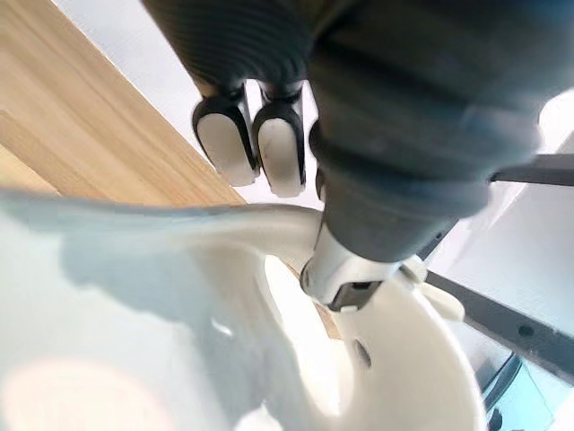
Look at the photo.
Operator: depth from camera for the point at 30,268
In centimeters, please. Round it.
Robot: 14cm.
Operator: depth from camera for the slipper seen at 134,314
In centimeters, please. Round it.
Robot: 16cm.
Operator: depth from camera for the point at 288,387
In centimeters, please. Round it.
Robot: 17cm.
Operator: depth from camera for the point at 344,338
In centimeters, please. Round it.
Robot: 13cm.
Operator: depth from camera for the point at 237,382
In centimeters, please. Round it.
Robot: 18cm.
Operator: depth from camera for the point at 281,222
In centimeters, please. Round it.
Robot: 11cm.
